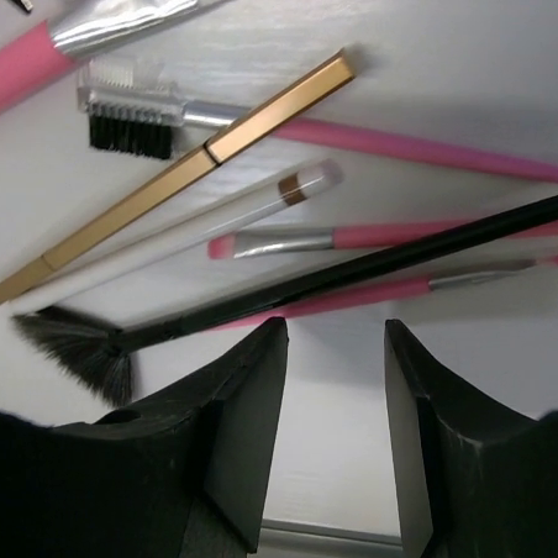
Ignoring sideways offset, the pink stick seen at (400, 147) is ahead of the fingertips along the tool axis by 1.9 centimeters.
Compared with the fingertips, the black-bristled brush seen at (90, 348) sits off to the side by 9.1 centimeters to the left.
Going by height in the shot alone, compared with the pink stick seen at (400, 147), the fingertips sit lower.
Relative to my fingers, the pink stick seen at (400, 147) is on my right.
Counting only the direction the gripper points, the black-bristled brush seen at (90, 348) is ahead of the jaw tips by 0.9 centimeters.
